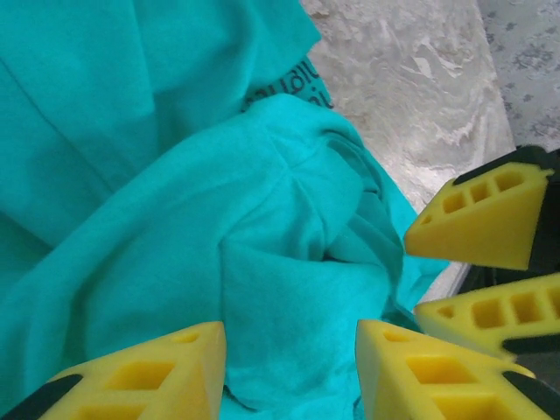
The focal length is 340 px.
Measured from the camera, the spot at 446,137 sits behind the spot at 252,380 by 25.2 centimetres.
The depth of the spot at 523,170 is 14.5 centimetres.
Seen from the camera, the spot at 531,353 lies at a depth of 10.4 centimetres.
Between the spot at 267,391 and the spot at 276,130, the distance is 9.0 centimetres.
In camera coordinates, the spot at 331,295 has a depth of 11.5 centimetres.
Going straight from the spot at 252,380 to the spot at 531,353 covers 8.7 centimetres.
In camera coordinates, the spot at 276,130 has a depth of 12.7 centimetres.
